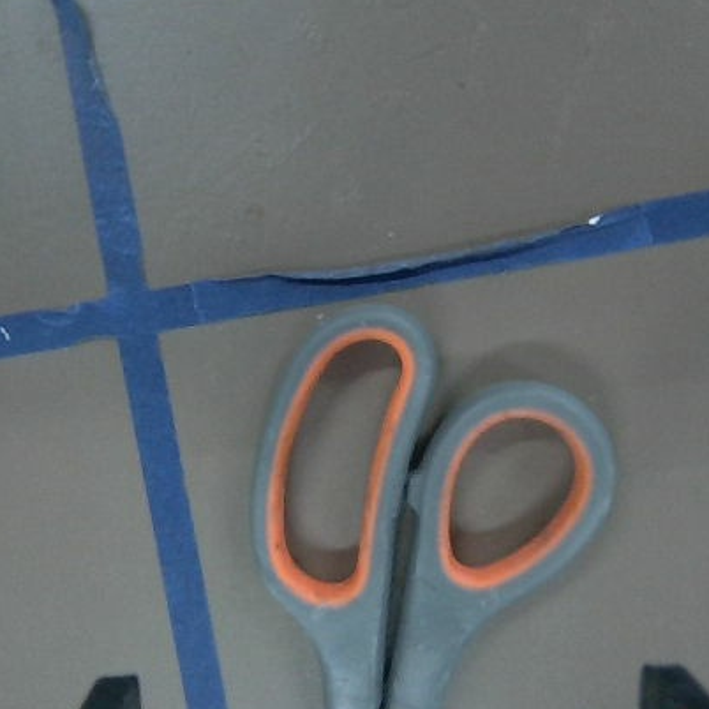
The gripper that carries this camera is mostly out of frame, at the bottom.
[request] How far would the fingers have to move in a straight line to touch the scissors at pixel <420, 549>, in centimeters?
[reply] 3.6 cm
